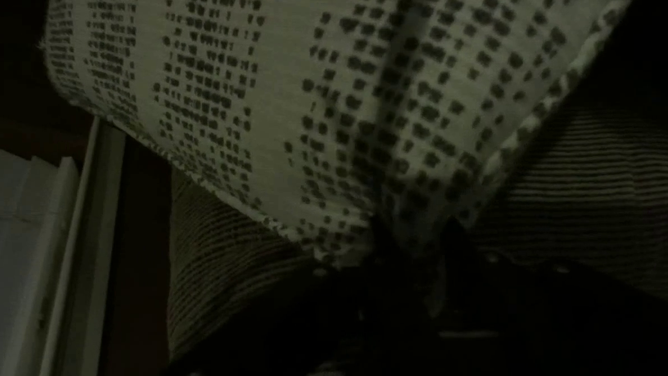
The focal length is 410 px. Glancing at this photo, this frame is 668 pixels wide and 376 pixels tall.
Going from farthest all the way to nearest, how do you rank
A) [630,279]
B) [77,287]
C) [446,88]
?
[77,287] → [630,279] → [446,88]

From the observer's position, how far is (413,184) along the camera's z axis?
0.480 feet

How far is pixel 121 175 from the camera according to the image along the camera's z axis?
741 millimetres

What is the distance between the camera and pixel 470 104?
0.462 feet

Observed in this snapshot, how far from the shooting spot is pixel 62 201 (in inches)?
27.40

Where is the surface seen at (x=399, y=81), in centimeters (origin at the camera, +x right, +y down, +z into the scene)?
(2.3, -3.8, 14.6)

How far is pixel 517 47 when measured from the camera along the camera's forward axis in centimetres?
13.9

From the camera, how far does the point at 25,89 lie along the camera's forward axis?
77.4 centimetres

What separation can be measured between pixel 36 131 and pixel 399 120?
0.806 metres

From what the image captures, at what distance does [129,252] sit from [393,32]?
64.7 cm

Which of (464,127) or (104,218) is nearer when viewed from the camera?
(464,127)

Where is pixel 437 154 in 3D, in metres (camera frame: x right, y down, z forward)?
(0.036, -0.012, 0.144)

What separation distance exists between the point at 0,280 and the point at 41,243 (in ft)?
0.229

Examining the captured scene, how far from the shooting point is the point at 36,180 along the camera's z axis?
717mm

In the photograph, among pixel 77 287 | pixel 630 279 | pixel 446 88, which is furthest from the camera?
pixel 77 287

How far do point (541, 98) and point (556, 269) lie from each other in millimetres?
62

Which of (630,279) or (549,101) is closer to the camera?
(549,101)

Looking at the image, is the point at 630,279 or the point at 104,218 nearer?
the point at 630,279

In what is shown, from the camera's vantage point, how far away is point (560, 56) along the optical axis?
142mm

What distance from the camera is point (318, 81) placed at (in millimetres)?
163

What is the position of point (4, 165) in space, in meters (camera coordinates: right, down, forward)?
(-0.558, -0.038, 0.707)

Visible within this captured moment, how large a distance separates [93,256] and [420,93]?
25.45 inches

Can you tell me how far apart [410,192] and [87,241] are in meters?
0.646
